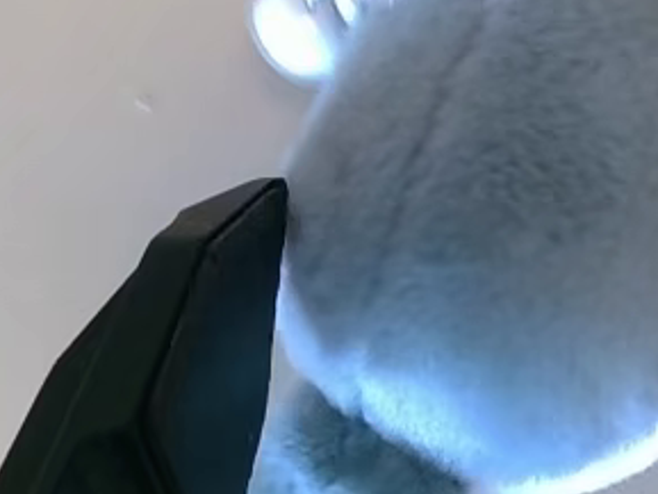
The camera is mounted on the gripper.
In this picture, how far from the camera is point 615,142? In centimetres, please. Answer: about 10.8 centimeters
camera-to-point 1,249 minus camera-to-point 417,265? In centimetres, please. Answer: about 6.7 centimeters
depth of point 260,112
In centimetres, please. Answer: about 17.5 centimeters
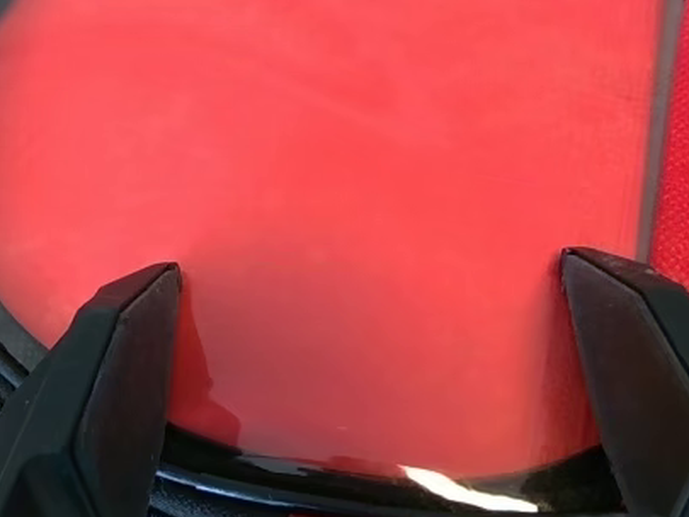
In this picture, how far from the camera is point 276,94? In centimetres, please. Answer: about 14.8 centimeters
depth of point 608,85
In centimetres, please. Answer: about 15.2 centimeters
